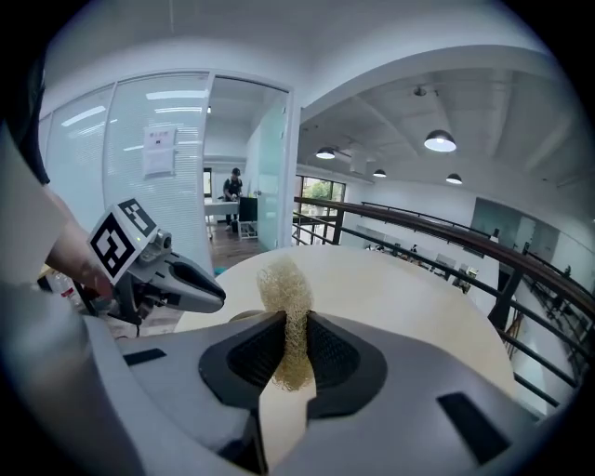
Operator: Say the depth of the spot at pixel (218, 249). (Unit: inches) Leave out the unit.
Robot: 95.4
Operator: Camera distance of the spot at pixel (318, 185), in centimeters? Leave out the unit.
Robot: 612.4
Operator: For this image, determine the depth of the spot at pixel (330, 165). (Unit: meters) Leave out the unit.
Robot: 4.880
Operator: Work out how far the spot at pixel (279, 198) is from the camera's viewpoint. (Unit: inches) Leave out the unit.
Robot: 66.8
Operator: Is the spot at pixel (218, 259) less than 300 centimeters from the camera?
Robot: yep
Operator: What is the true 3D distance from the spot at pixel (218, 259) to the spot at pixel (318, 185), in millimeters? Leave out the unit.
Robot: 5433
